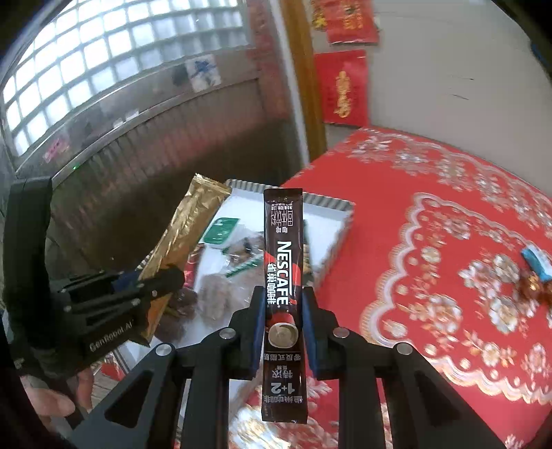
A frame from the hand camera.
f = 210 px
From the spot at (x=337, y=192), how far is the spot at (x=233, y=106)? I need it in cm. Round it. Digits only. 35
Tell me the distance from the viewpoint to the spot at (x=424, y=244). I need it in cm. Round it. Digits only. 24
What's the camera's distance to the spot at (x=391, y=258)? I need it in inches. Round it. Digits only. 9
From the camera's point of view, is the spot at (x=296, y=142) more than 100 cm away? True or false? False.
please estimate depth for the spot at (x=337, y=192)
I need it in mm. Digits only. 342
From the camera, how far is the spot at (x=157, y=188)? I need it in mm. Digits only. 400
